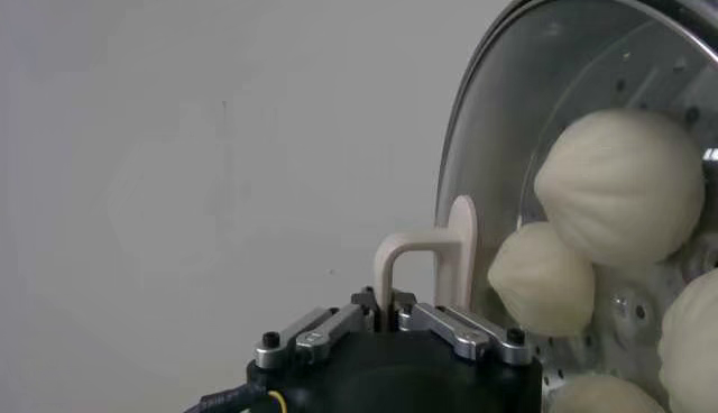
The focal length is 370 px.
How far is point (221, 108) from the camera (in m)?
0.479
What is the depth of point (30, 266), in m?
0.500
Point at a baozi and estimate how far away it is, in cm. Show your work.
Position in the image: (619, 179)
Edges: (584, 255), (662, 116)
Size in the image = sqrt((662 - 584)^2 + (255 - 116)^2) = 159 px
True size: about 7.1 cm
Depth = focal length * true size / size in the image = 370 * 7.1 / 159 = 16.5 cm
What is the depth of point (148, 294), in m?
0.512
